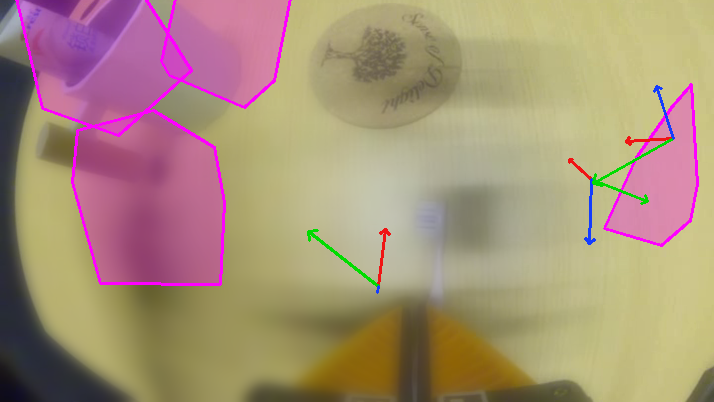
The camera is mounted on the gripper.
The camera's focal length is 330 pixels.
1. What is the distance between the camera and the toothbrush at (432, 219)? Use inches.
6.7 inches
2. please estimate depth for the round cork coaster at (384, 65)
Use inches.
7.0 inches
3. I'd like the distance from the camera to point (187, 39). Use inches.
5.4 inches
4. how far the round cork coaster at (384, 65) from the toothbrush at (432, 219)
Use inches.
4.3 inches
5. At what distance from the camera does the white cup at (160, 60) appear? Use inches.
5.0 inches
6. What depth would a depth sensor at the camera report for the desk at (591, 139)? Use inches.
5.9 inches
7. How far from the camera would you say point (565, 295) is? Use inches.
5.9 inches
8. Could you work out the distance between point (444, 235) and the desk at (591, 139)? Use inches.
4.5 inches
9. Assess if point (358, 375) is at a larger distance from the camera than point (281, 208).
no
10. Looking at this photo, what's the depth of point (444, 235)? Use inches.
6.7 inches
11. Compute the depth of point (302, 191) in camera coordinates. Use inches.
7.4 inches
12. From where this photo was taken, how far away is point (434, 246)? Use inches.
6.7 inches
